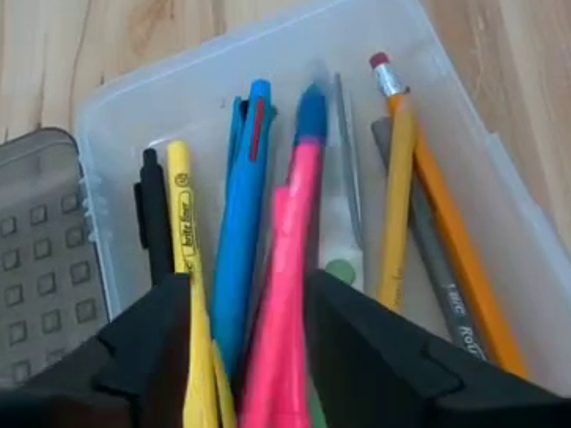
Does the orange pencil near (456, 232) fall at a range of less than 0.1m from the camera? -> No
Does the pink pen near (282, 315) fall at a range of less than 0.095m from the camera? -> No
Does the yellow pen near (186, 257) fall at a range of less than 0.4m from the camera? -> Yes
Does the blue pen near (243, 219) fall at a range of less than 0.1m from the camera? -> No
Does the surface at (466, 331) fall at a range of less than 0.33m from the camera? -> Yes
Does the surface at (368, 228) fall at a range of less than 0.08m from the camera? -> No
